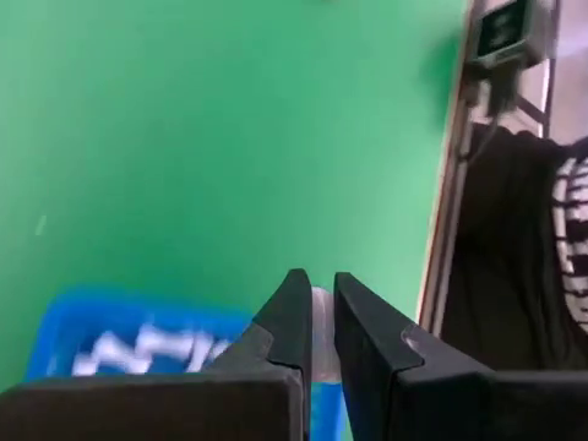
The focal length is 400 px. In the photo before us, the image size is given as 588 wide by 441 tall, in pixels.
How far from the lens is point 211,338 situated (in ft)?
0.59

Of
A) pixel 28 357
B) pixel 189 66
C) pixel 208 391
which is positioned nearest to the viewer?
pixel 208 391

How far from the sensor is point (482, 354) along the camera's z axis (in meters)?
0.52

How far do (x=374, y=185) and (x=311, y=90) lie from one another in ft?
0.24

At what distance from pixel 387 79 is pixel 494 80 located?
8.8 cm

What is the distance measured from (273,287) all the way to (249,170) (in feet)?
0.20

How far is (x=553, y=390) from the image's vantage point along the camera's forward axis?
0.117 ft

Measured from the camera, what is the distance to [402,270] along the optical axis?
0.875ft

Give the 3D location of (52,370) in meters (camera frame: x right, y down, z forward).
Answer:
(-0.092, 0.057, 0.148)

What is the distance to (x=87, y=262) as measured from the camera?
15.9 cm

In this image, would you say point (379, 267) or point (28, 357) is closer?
point (28, 357)

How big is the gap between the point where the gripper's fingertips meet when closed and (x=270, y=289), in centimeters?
10.1

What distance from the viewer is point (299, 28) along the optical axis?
227 mm

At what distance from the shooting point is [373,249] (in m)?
0.25

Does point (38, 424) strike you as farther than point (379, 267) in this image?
No

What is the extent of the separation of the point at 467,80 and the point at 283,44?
16.2 centimetres

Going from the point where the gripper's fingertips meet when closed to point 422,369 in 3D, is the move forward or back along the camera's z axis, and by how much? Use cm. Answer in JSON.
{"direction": "back", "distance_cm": 5.1}

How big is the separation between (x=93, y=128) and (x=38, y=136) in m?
0.02

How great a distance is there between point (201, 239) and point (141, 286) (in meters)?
0.03

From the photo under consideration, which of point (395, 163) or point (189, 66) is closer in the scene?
point (189, 66)

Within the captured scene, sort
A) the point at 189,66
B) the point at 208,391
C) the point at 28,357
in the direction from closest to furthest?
the point at 208,391 → the point at 28,357 → the point at 189,66

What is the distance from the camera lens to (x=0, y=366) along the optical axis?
140 millimetres

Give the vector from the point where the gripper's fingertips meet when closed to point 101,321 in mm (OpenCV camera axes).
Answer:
(-87, 21, 50)

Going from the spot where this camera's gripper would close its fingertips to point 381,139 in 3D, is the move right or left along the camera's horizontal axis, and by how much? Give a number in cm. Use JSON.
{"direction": "right", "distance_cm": 4.9}

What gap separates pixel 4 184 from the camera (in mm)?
144

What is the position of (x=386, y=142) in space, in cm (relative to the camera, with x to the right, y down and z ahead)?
(6.1, -5.1, 26.4)

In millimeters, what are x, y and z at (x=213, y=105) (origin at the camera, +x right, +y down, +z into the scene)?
(-39, -56, 194)
